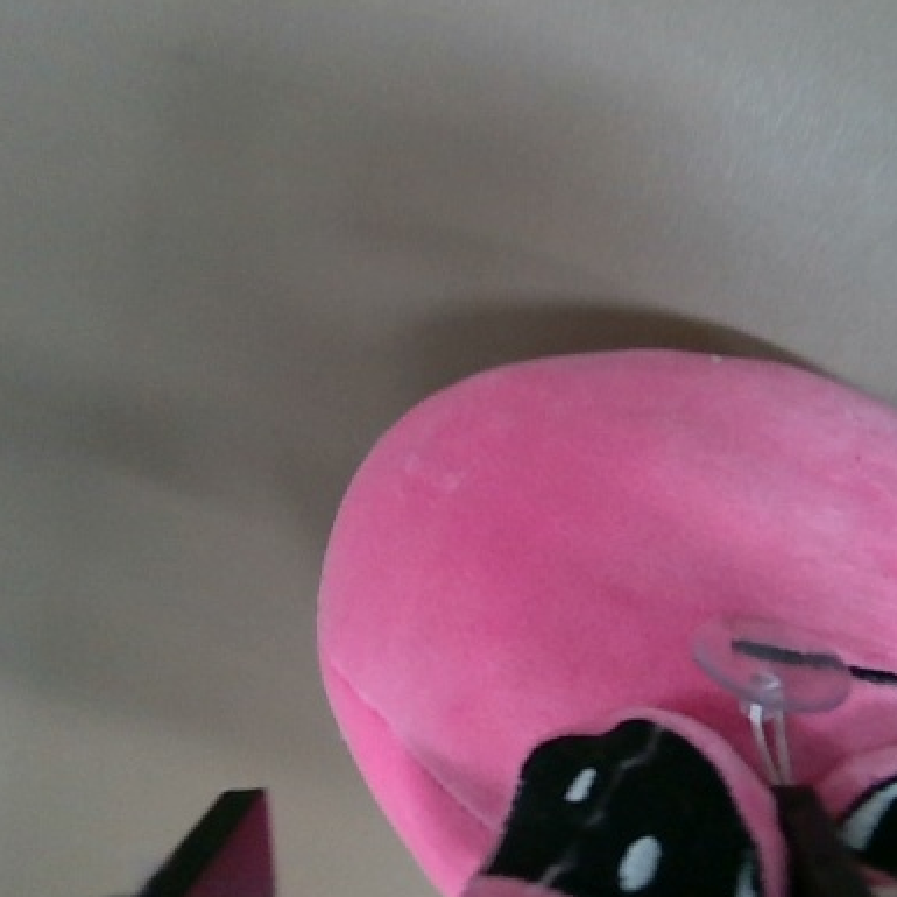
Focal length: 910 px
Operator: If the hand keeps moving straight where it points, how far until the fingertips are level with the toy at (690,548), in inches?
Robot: 1.2 inches
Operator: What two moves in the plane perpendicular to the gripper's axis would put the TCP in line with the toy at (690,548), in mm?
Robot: right: 35 millimetres, up: 42 millimetres
